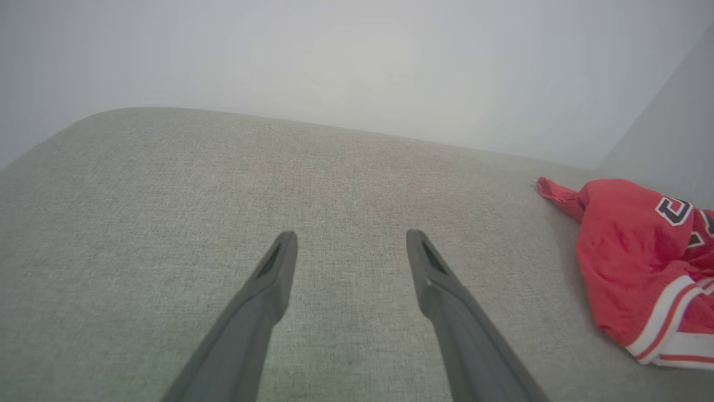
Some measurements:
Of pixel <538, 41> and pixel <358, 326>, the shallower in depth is pixel <358, 326>.
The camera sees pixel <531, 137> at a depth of 57 centimetres.
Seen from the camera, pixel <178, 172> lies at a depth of 22 centimetres.
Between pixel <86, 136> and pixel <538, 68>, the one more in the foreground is pixel <86, 136>.
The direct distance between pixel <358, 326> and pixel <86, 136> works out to 30 centimetres.
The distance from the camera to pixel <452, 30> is 41 centimetres.
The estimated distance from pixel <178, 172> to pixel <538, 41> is 55 centimetres.
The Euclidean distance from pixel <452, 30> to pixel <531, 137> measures 30 centimetres.
